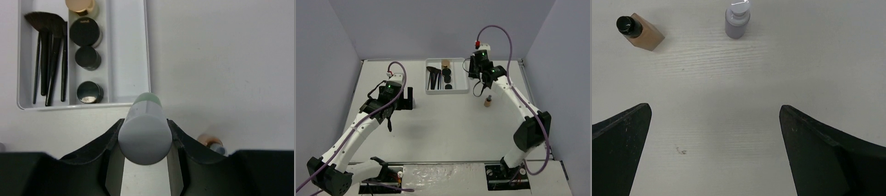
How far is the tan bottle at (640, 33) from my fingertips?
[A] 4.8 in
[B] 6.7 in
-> B
